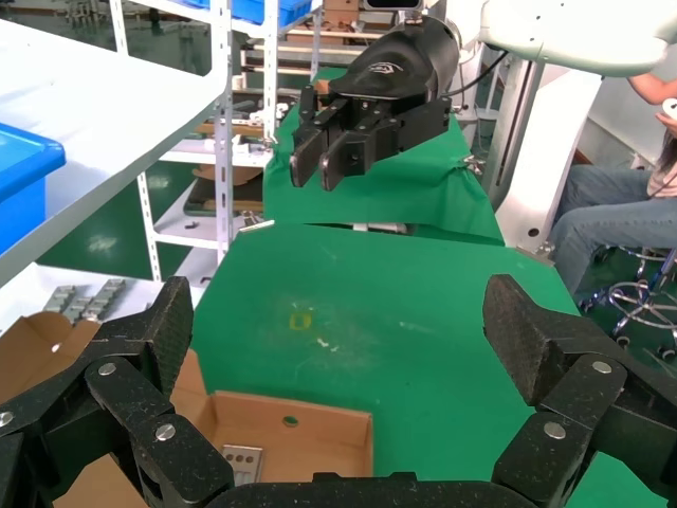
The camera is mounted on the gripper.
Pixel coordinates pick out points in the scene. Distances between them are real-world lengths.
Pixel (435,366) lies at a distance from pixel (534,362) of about 0.51 m.
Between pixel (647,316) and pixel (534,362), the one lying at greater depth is pixel (647,316).
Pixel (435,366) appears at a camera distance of 0.62 m.
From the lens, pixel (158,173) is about 2.71 m away.
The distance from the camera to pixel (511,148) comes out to 1.82 m.
